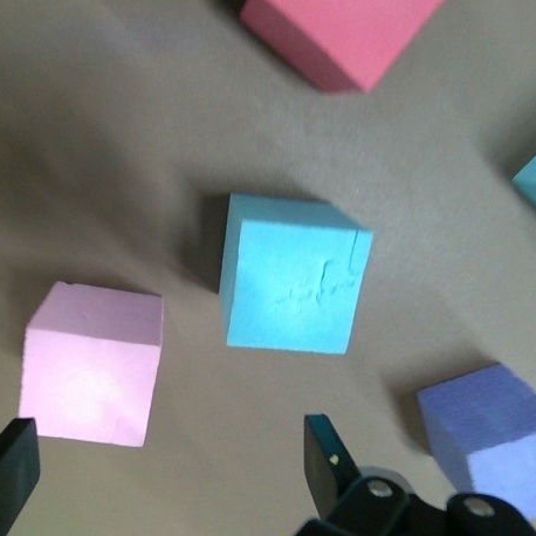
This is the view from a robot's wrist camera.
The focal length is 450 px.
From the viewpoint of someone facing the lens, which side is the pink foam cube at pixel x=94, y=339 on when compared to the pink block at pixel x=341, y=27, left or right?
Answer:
right
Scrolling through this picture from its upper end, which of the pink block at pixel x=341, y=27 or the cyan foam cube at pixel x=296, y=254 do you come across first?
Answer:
the pink block
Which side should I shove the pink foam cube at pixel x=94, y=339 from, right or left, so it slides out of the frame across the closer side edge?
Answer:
right
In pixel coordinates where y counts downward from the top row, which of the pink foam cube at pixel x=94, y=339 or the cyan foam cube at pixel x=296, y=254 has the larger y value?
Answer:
the pink foam cube
